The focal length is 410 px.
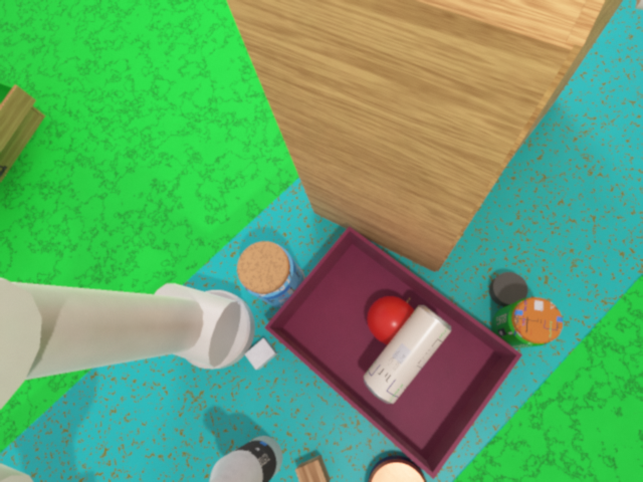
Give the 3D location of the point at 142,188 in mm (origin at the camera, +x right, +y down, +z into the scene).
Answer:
(-702, -206, 1622)

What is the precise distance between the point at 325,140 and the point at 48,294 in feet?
0.939

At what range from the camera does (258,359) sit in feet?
2.149

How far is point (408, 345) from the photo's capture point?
54.5cm

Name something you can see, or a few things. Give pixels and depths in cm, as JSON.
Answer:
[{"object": "cap", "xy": [507, 288], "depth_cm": 63.0}, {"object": "can", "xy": [406, 354], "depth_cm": 54.4}, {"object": "jar", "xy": [527, 322], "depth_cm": 53.3}]

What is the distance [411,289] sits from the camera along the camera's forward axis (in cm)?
67.2

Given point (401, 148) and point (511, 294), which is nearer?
point (401, 148)

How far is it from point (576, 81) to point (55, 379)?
1.729 meters

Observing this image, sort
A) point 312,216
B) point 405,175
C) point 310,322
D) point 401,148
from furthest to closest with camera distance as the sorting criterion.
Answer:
point 312,216
point 310,322
point 405,175
point 401,148

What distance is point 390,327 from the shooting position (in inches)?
23.17

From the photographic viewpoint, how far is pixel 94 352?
1.164 ft

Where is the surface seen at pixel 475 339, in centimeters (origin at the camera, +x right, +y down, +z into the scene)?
(23.7, 15.2, 63.8)

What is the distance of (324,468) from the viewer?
0.600 meters

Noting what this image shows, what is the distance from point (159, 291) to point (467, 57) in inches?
19.42

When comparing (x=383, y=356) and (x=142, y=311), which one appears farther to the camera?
(x=383, y=356)

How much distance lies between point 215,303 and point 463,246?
1.329 ft

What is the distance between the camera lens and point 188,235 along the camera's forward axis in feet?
5.043

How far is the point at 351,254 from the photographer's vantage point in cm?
70.2
